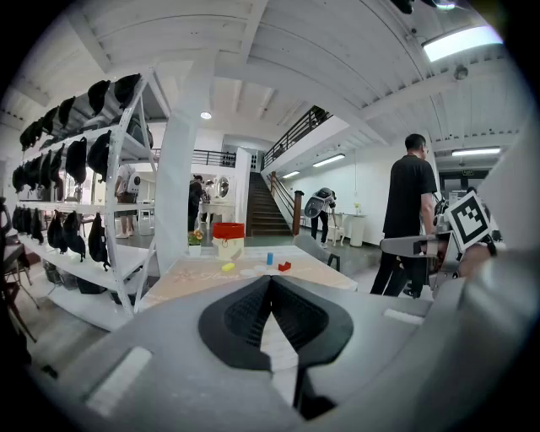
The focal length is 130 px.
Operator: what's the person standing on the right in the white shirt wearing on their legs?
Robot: The shirt is actually black, and they're wearing dark pants.
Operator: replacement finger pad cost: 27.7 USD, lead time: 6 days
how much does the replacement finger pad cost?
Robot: The replacement finger pad costs 27.7 USD.
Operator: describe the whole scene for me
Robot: Dark gripper fingers point at a light-topped table holding a few small colored objects and a red container. White shelves full of black items stand on the left, and a staircase goes up at the back. Several people are around the room, including one in dark clothes on the right.
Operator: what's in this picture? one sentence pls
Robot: A gripper's view of a table with a red container and a few small colored items, in a big white room with people, shelving and a staircase.
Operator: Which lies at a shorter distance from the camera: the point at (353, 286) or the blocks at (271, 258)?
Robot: The point at (353, 286)
